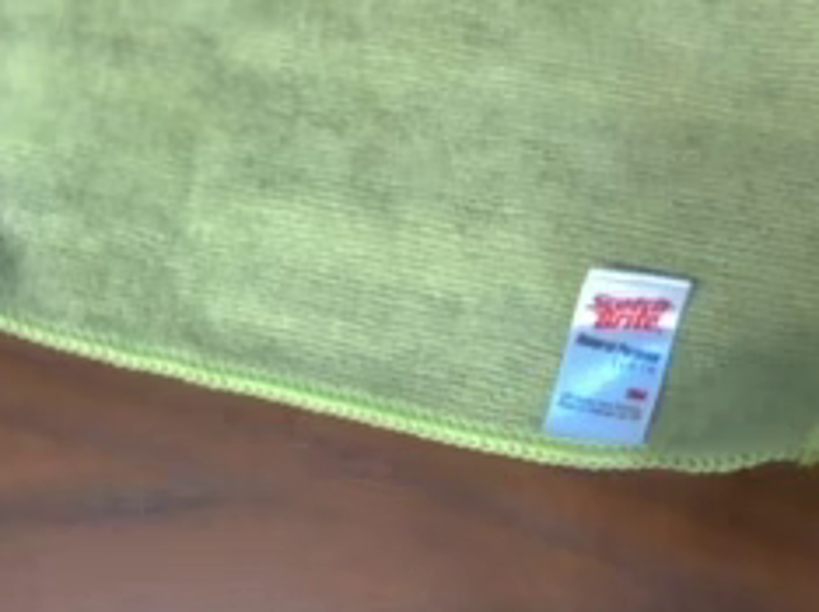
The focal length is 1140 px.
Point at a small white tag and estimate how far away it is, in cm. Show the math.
Position in the image: (631, 302)
Edge pixels: (591, 440), (640, 275)
Size in pixels = √((640 − 591)² + (440 − 275)²) = 172 px
True size ≈ 3.6 cm
Distance = focal length × true size / size in pixels = 1140 × 3.6 / 172 = 23.9 cm
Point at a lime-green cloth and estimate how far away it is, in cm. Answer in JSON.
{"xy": [211, 26], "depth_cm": 26.3}
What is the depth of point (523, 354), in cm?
23.4
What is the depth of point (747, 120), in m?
0.241
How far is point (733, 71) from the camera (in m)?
0.244
